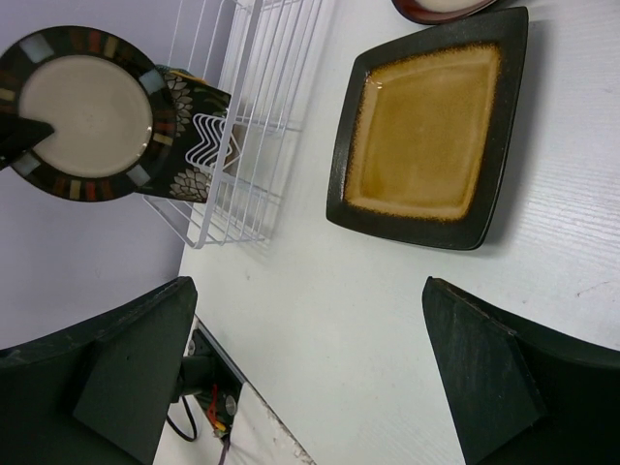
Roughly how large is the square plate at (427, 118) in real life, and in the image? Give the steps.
Actual size ≈ 19.7 cm
Edges: (403, 240), (444, 25)
Apparent size = sqrt((444 - 403)^2 + (240 - 25)^2) = 219 px
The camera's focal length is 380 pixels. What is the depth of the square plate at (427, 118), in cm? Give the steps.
Distance = focal length * actual size / apparent size = 380 * 19.7 / 219 = 34.2 cm
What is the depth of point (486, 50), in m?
0.311
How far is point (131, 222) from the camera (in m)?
0.792
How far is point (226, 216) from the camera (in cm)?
68.4
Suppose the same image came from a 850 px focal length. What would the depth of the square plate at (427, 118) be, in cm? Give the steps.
Distance = focal length * actual size / apparent size = 850 * 19.7 / 219 = 76.5 cm
